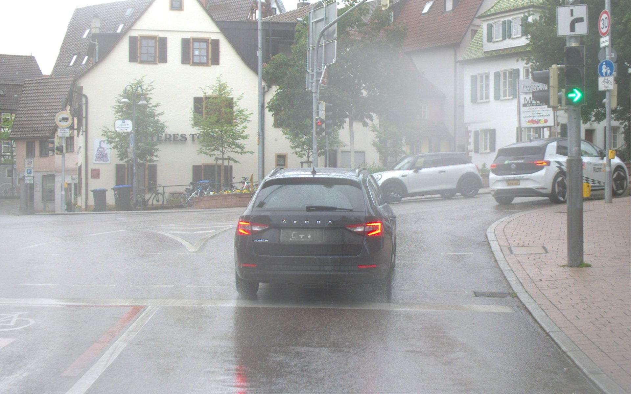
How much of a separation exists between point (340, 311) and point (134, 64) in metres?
43.6

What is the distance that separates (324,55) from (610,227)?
17240mm

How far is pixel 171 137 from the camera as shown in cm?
5434

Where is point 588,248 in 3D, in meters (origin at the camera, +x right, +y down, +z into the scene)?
(4.33, 0.87, 17.74)

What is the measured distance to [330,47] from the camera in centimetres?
3617

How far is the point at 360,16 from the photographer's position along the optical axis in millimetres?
40922

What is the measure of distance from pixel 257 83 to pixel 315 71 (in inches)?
582

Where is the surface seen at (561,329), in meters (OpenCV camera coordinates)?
(2.43, 1.33, 11.02)

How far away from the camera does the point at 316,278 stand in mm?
11583

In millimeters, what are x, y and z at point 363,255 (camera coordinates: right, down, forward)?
(520, 642, 11690)

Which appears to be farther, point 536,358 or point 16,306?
point 16,306

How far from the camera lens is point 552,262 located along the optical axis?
16.4m

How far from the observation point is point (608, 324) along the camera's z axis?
36.5 feet

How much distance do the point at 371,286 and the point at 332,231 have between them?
70 cm

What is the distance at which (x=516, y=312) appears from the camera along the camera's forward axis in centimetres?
1250

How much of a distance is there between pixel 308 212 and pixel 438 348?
7.89 ft

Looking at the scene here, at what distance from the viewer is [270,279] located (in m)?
11.7

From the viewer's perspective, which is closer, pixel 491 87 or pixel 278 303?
pixel 278 303

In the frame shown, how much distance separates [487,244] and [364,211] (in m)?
7.86

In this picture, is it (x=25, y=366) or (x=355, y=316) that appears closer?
(x=25, y=366)

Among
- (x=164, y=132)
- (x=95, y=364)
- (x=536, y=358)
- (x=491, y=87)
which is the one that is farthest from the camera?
(x=491, y=87)

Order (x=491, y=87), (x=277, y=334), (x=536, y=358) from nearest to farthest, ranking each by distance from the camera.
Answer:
(x=536, y=358) < (x=277, y=334) < (x=491, y=87)

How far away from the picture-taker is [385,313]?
11984 mm
